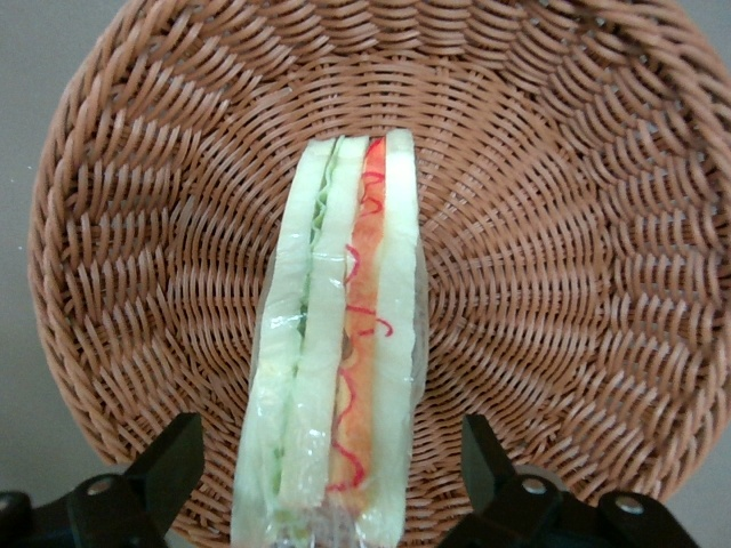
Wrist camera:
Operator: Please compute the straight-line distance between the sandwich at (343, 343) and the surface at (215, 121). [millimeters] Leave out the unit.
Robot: 129
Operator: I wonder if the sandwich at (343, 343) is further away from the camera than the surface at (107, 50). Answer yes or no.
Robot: no
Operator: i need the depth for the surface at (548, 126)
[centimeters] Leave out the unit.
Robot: 20.1
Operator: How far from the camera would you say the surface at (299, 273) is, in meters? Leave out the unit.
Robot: 0.148
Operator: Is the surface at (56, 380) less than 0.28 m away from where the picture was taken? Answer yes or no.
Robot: yes
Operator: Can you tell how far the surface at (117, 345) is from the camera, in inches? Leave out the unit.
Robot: 8.1
